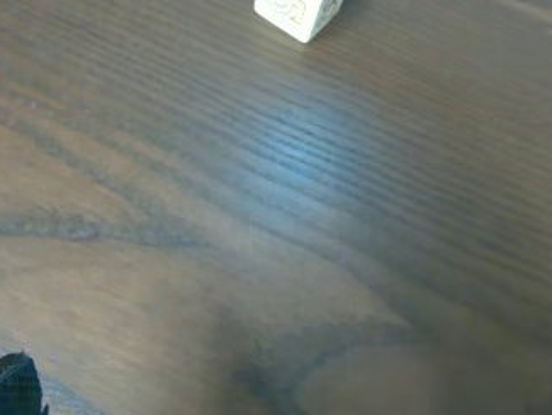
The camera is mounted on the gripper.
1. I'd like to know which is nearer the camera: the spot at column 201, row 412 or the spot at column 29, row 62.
spot at column 201, row 412
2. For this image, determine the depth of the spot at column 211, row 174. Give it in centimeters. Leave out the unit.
20.6
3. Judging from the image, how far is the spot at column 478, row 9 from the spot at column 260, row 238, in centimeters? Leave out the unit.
17.1
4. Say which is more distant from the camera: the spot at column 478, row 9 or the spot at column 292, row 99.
spot at column 478, row 9
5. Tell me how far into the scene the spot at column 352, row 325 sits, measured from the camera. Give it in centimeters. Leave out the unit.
19.2
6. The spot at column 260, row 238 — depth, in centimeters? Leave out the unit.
19.9
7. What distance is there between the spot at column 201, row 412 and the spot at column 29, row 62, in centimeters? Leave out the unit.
14.3
